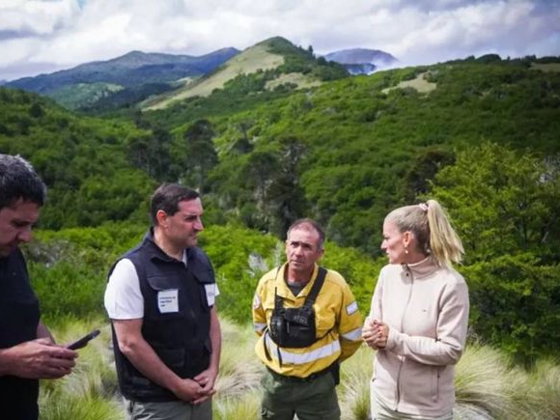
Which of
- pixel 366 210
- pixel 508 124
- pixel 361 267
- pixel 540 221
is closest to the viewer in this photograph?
pixel 540 221

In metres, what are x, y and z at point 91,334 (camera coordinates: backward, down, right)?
(-2.24, 0.52, -0.79)

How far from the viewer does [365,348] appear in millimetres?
6216

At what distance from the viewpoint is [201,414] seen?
119 inches

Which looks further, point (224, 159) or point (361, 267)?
point (224, 159)

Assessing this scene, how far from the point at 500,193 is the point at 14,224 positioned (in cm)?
1140

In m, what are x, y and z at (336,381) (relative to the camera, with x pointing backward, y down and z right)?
(-3.54, 1.12, 0.36)

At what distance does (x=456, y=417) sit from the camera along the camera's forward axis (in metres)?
4.57

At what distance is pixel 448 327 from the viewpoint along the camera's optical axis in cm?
283

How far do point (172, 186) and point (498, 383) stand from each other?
3.75 meters

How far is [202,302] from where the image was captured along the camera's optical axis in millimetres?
3024

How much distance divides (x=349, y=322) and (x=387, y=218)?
0.79 metres

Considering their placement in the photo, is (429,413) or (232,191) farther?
(232,191)

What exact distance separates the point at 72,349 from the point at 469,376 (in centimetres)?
395

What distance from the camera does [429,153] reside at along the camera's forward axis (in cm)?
3441

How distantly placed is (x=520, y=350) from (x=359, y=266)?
12406 millimetres

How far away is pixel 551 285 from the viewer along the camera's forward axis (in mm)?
11069

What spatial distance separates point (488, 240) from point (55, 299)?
368 inches

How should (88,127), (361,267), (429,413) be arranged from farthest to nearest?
1. (88,127)
2. (361,267)
3. (429,413)

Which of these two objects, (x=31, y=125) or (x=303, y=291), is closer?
(x=303, y=291)

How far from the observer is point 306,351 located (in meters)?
3.36

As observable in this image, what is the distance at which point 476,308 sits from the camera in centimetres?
1210

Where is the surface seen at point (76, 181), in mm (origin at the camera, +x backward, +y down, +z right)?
(-58614, -3187, -22349)
